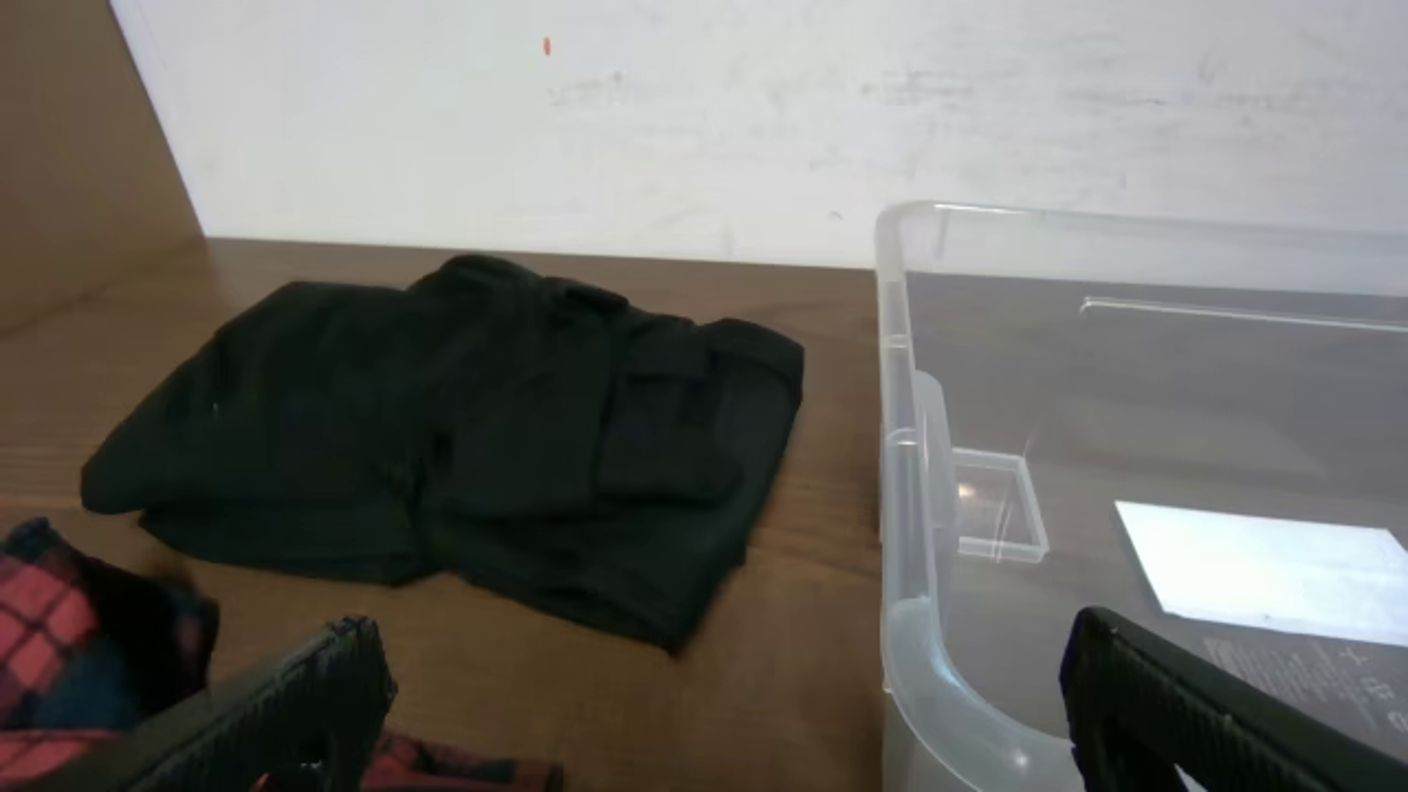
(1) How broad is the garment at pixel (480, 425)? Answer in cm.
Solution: roughly 29.6 centimetres
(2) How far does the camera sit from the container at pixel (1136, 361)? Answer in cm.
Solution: The camera is 33.8 centimetres from the container at pixel (1136, 361).
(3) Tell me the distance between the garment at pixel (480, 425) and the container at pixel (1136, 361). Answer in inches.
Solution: Approximately 12.0 inches.
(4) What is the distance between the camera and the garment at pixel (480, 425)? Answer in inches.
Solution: Around 12.2 inches.
